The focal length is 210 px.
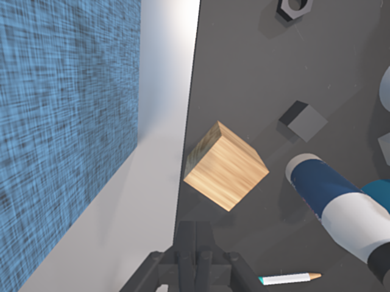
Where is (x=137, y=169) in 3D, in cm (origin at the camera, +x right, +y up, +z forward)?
(-29.8, -12.1, 108.9)

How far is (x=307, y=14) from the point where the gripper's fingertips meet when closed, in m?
0.214

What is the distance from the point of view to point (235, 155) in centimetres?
18.8

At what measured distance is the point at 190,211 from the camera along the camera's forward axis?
278 mm

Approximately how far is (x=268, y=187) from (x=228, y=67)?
0.150 metres

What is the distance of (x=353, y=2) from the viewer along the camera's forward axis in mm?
192

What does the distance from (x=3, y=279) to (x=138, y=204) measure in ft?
2.753

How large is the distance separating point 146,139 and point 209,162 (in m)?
0.877

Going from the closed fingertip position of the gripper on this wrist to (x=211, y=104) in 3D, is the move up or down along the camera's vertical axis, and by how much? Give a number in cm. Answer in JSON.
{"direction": "up", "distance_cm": 10.1}

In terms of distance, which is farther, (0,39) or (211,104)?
(0,39)

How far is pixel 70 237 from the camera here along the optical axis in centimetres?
126.3

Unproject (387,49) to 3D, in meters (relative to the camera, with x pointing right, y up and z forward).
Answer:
(0.187, 0.094, 0.204)

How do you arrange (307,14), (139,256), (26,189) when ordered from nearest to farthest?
(307,14), (26,189), (139,256)

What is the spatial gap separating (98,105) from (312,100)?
1.757 feet

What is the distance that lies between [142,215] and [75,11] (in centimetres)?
101.5

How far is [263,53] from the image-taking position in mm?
209

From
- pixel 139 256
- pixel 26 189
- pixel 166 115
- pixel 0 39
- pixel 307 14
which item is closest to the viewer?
pixel 307 14

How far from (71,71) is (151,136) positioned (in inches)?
23.49

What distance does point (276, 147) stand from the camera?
24.3 cm

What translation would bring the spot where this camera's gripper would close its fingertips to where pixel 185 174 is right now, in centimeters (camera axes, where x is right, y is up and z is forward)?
(-0.9, 2.9, 6.2)

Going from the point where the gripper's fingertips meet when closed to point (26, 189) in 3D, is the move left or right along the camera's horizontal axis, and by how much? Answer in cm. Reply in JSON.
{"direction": "left", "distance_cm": 28.6}

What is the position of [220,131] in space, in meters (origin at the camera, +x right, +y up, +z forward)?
(0.024, 0.014, 0.196)

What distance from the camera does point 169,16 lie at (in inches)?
33.22

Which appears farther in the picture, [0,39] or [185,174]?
[0,39]

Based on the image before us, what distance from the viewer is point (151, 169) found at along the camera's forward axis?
3.565 ft

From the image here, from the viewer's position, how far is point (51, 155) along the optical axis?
1.348 ft

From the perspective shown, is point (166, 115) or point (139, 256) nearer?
point (166, 115)
